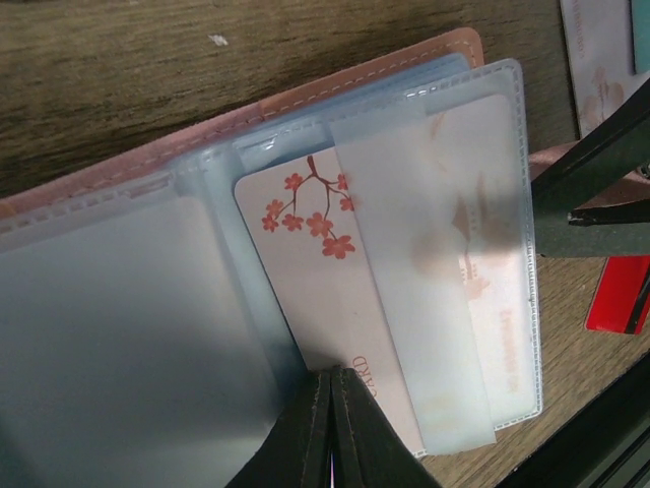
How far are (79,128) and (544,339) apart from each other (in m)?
0.158

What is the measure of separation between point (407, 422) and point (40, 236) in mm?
90

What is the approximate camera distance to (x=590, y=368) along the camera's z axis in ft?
0.569

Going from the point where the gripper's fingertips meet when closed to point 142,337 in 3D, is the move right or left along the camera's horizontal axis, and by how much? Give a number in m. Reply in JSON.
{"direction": "left", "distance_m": 0.031}

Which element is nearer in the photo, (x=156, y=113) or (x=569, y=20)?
(x=156, y=113)

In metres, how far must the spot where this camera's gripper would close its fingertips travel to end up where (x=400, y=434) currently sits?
0.025

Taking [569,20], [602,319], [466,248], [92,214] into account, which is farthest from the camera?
[602,319]

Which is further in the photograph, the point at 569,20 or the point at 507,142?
the point at 569,20

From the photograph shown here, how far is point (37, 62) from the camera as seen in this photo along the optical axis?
59mm

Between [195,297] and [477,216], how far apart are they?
0.188 feet

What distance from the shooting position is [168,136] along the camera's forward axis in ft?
0.223

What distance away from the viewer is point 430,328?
91mm

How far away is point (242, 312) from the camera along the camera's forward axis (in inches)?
2.89

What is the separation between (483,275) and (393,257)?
0.022 meters

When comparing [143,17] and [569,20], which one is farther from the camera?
[569,20]

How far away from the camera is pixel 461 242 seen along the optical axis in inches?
3.30

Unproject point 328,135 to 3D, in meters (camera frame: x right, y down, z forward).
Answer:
(0.000, -0.020, 0.072)

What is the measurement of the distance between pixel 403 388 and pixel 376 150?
0.193 ft

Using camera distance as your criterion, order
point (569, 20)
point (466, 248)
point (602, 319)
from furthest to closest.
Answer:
point (602, 319)
point (569, 20)
point (466, 248)

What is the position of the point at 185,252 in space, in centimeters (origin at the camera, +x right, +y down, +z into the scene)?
(-2.4, 0.1, 6.5)

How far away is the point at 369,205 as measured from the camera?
7.7 cm

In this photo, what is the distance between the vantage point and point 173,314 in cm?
6.6

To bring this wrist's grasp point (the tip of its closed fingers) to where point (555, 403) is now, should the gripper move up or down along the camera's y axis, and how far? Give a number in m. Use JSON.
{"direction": "down", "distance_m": 0.030}

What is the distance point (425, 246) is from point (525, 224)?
23mm

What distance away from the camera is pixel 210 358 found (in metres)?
0.071

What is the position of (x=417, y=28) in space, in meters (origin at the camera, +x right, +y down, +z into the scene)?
(0.020, -0.050, 0.090)

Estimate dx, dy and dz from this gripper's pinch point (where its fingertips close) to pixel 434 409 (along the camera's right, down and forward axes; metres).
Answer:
(0.027, 0.007, 0.007)
